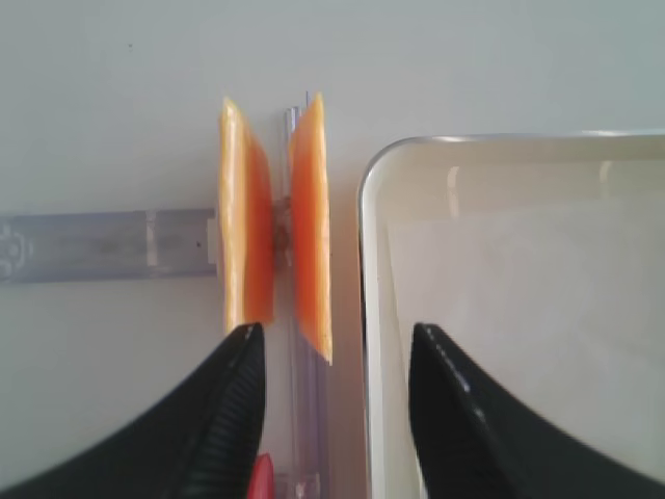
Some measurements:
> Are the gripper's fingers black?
yes, they are black
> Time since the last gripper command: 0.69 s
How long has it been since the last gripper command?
It has been 0.69 s since the last gripper command.
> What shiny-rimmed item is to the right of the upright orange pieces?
tray
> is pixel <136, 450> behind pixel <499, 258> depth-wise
No.
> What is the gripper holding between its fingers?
nothing
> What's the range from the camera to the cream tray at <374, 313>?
26.0 centimeters.
